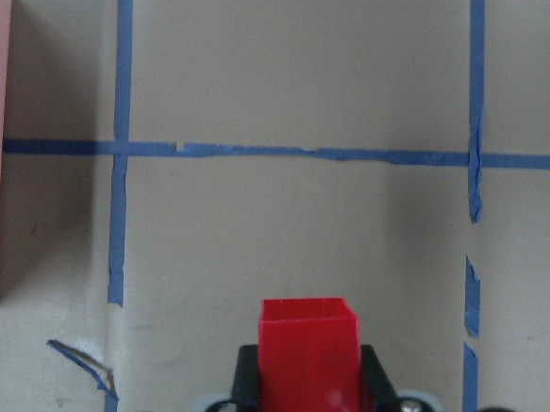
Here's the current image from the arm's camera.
**Say the depth of pixel (333, 321). Report lengths in millimeters. A rough figure will do.**
138

**Determine the distance from pixel (89, 17) to pixel (189, 71). Report lengths in millimeters. A rough figure will do.**
75

**what is distance of pixel (150, 115) to the camera
Report lengths in millimeters. A rough figure will do.**
290

**Guess how far pixel (375, 341) is from the lens. Report lengths in millimeters. A rough figure will do.**
292

**Camera-to-pixel (239, 192) range, in millimeters? A rough figure will do.**
291

